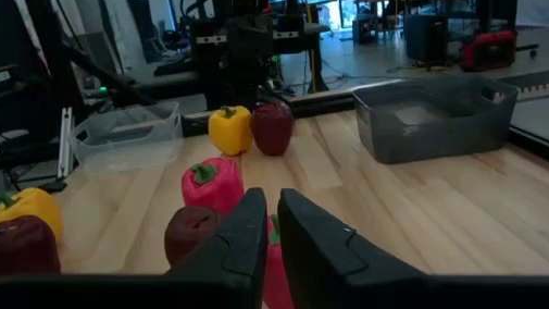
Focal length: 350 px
[request] If the photo is flipped horizontally, on which side of the yellow bell pepper seen at (x=32, y=201) would the maroon fruit seen at (x=273, y=118) appear: left or right?
[reply] Left
[request] Scanning this image right to left, as in Arabic, would you reach the dark grey bin seen at (x=425, y=102) after or before the centre?
[reply] Before
[request] If the yellow bell pepper seen at (x=32, y=201) rolls and bumps the red pepper seen at (x=212, y=183), does the red pepper seen at (x=212, y=183) get pushed right or left as the camera sees it?
[reply] Right
